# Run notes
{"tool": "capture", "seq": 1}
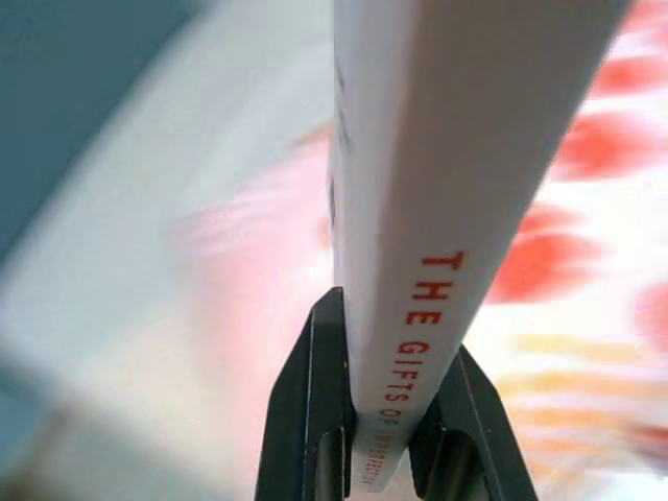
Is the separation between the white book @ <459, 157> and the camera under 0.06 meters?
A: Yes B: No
A
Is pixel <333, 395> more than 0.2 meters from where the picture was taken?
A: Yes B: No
B
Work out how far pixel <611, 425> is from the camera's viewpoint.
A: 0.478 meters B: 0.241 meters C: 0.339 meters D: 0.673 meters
B
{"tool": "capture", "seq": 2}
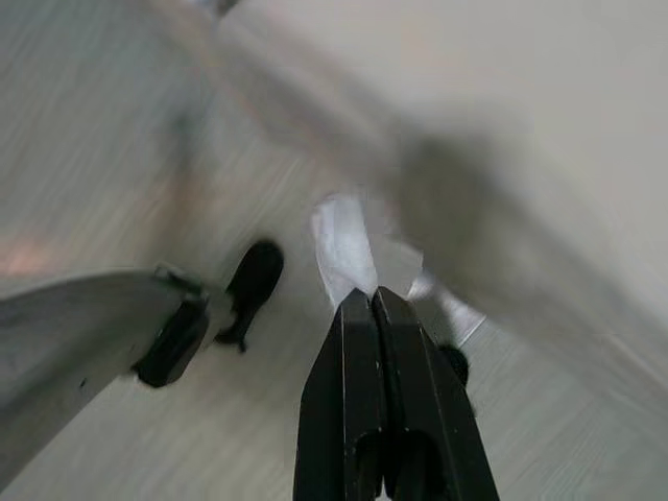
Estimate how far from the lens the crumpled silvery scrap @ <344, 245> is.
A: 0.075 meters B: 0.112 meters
B
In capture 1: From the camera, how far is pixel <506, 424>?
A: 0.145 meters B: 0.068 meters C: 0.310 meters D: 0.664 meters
B
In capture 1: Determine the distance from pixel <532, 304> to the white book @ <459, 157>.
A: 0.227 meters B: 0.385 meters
A
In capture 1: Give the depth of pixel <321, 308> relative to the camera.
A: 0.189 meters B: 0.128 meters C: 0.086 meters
C
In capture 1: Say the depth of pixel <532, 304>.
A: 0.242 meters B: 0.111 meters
A
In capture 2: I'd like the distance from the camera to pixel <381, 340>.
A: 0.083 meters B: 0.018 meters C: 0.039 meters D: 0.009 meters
A
